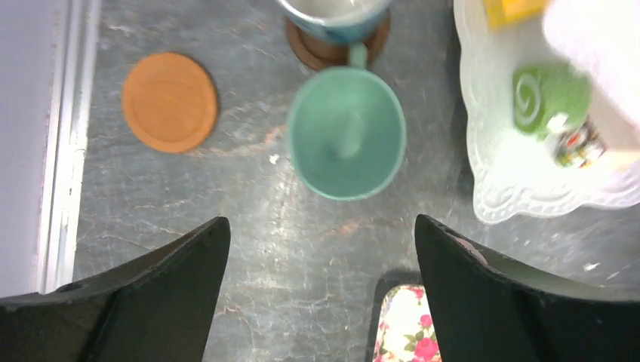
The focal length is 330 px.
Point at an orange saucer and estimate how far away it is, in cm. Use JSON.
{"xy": [170, 101], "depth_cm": 29.7}
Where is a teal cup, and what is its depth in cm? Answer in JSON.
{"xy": [346, 134], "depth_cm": 29.9}
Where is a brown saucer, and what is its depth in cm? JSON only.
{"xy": [317, 51], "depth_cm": 28.3}
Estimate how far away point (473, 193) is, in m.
0.28
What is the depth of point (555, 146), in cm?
27.9
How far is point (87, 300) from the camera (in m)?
0.06
